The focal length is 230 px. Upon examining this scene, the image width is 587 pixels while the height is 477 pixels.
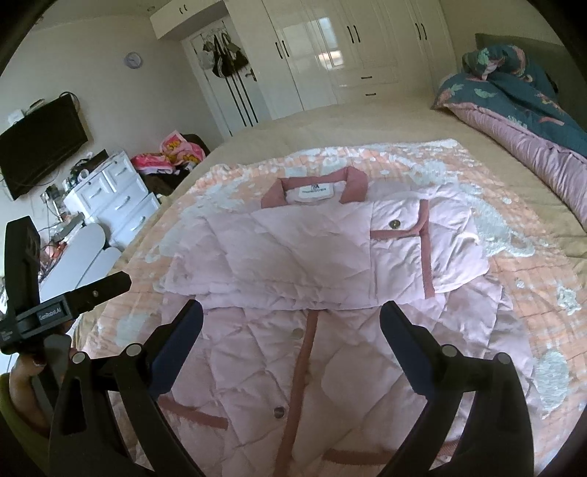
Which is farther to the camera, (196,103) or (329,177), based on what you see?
(196,103)

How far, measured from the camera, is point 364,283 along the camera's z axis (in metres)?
0.247

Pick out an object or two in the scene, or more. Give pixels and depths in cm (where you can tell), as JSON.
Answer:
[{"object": "bed", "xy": [532, 205]}, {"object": "jacket", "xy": [312, 257], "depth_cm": 27.6}]

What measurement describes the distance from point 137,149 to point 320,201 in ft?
6.932

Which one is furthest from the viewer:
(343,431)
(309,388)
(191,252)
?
(191,252)

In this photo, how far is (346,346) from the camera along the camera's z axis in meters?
0.222

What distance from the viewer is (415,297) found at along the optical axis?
20.8cm

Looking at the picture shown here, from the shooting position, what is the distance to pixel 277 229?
0.323 metres

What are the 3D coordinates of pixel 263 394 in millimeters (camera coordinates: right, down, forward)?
(-30, 163, 199)

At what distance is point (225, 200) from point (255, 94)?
2.737 m

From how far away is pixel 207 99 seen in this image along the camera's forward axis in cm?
271.6

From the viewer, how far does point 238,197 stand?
637 mm

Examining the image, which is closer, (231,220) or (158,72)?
(231,220)

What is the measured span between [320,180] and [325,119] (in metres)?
0.821

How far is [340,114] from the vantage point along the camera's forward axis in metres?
1.125

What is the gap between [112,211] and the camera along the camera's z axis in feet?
3.708

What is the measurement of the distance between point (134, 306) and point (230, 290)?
0.312 m

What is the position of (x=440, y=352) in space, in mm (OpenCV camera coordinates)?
(54, 40, 61)
